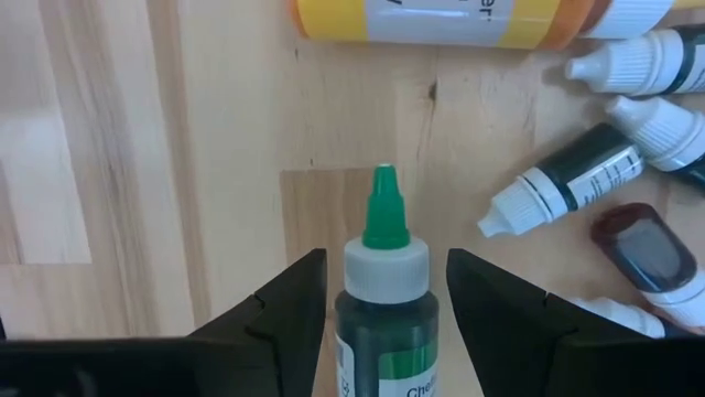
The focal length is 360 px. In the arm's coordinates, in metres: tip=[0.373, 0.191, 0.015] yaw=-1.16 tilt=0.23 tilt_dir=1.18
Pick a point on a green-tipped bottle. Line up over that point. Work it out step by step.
Green-tipped bottle: pixel (386, 303)
Going straight down, the gripper lands at: (388, 261)
Error right in the picture ≈ 0.000 m
Error up in the picture ≈ -0.012 m
Picture right, in the arm's axes = (cos(yaw), sin(yaw)) = (cos(-1.16), sin(-1.16)) = (0.399, -0.917)
Picture up, in the arm's axes = (-sin(yaw), cos(yaw)) = (0.917, 0.399)
Move = error right × picture right + error up × picture up = 0.000 × (0.399, -0.917) + (-0.012) × (0.917, 0.399) = (-0.011, -0.005) m
New position = tip + move = (0.373, 0.191) + (-0.011, -0.005) = (0.362, 0.186) m
Distance to move = √((-0.011)² + (-0.005)²) = 0.012 m
Lined up before the move (within 0.02 m)? 0.012 < 0.02, so yes
